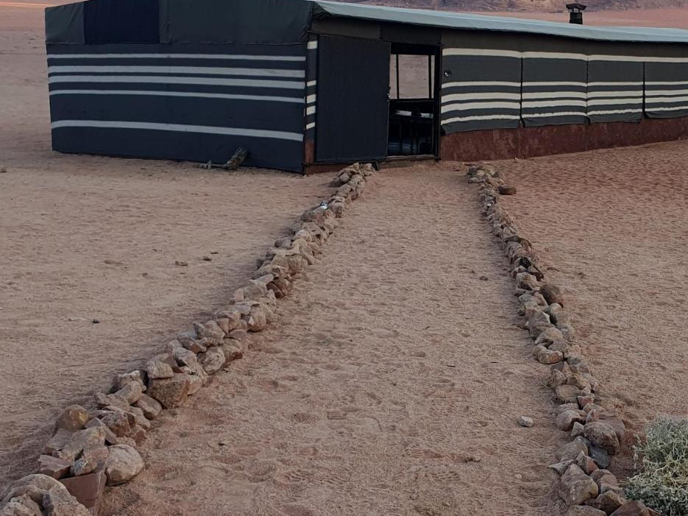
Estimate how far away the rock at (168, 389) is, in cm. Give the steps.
Opposite edges: (146, 390), (189, 390)
Physical size ≈ 22.1 cm
Size in the image = 189 - 146 = 43 px
Focal length ≈ 870 px
Depth = focal length * physical size / size in the image = 870 * 22.1 / 43 = 447.1 cm
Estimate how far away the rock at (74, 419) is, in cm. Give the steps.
Opposite edges: (57, 418), (89, 418)
Physical size ≈ 14.5 cm
Size in the image = 89 - 57 = 32 px
Depth = focal length * physical size / size in the image = 870 * 14.5 / 32 = 394.2 cm
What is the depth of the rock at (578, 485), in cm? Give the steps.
Opposite edges: (576, 464), (576, 505)
Physical size ≈ 17.1 cm
Size in the image = 505 - 464 = 41 px
Depth = focal length * physical size / size in the image = 870 * 17.1 / 41 = 362.9 cm
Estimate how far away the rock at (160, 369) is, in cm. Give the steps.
Opposite edges: (144, 369), (173, 370)
Physical size ≈ 15.4 cm
Size in the image = sqrt((173 - 144)^2 + (370 - 369)^2) = 29 px
Depth = focal length * physical size / size in the image = 870 * 15.4 / 29 = 462.0 cm
